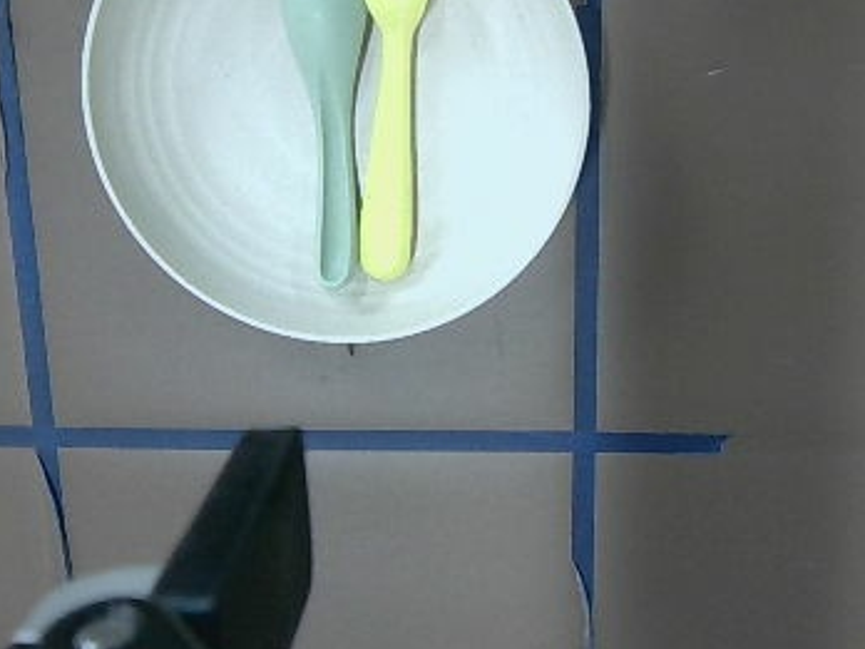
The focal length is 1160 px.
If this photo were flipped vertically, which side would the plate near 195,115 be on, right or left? left
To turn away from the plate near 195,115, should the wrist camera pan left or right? right
